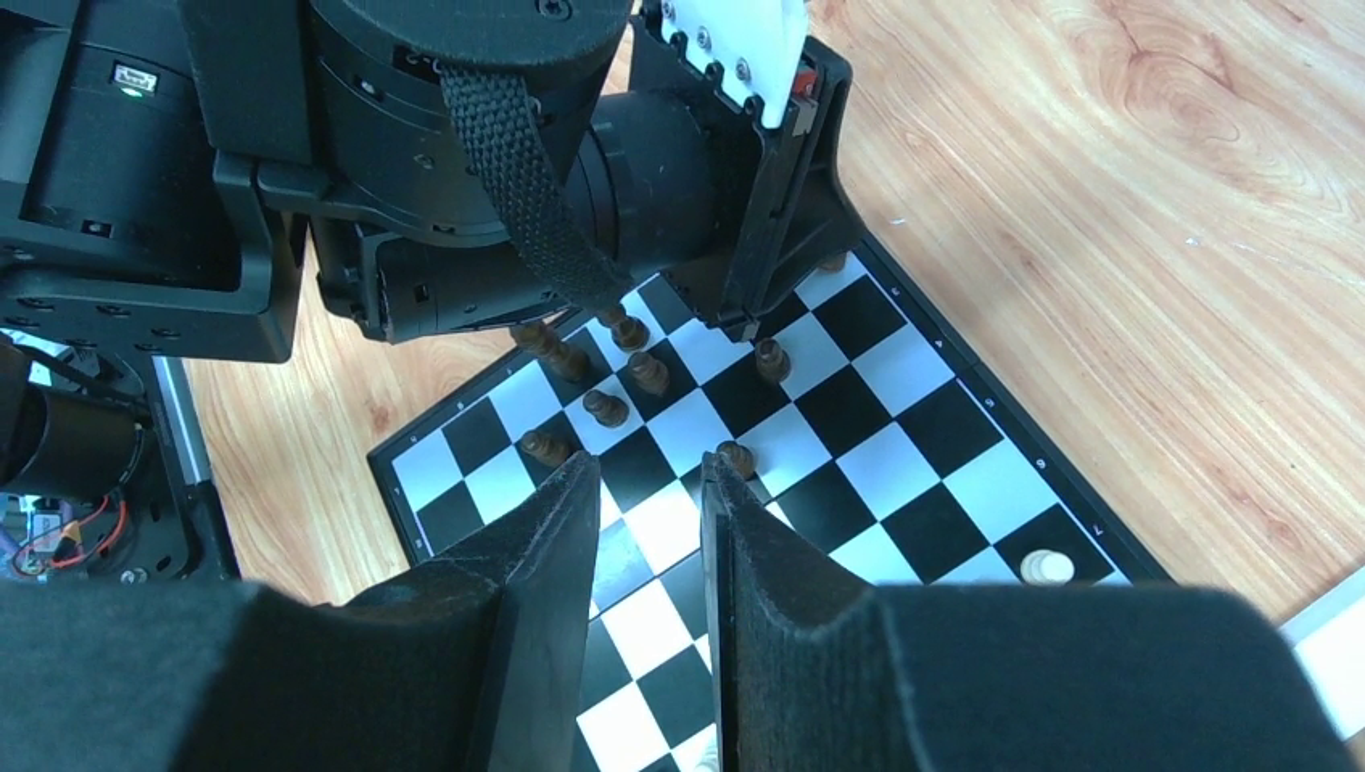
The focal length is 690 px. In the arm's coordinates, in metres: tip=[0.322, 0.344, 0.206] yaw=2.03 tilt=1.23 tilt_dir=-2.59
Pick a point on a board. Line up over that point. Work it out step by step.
Board: pixel (916, 478)
Going straight down, the gripper lands at: (760, 557)
Offset right in the picture ≈ 0.071 m
Offset up in the picture ≈ 0.030 m
Picture right, in the arm's axes = (cos(yaw), sin(yaw)) = (cos(2.03), sin(2.03)) = (-0.443, 0.896)
Picture up, in the arm's axes = (-sin(yaw), cos(yaw)) = (-0.896, -0.443)
Move = offset right · picture right + offset up · picture up = 0.071 · (-0.443, 0.896) + 0.030 · (-0.896, -0.443) = (-0.058, 0.050) m
Target = tip + move = (0.322, 0.344) + (-0.058, 0.050) = (0.264, 0.394) m
Distance to move = √((-0.058)² + 0.050²) = 0.077 m
Lined up before moving (within 0.02 m)? 0.077 ≥ 0.02, so no
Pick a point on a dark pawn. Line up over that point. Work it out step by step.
Dark pawn: pixel (604, 406)
Going straight down, the gripper lands at: (760, 557)
Offset right in the picture ≈ -0.064 m
Offset up in the picture ≈ 0.066 m
Picture right, in the arm's axes = (cos(yaw), sin(yaw)) = (cos(2.03), sin(2.03)) = (-0.443, 0.896)
Picture up, in the arm's axes = (-sin(yaw), cos(yaw)) = (-0.896, -0.443)
Move = offset right · picture right + offset up · picture up = -0.064 · (-0.443, 0.896) + 0.066 · (-0.896, -0.443) = (-0.031, -0.087) m
Target = tip + move = (0.322, 0.344) + (-0.031, -0.087) = (0.291, 0.257) m
Distance to move = √((-0.031)² + (-0.087)²) = 0.092 m
Lined up before moving (within 0.02 m)? 0.092 ≥ 0.02, so no
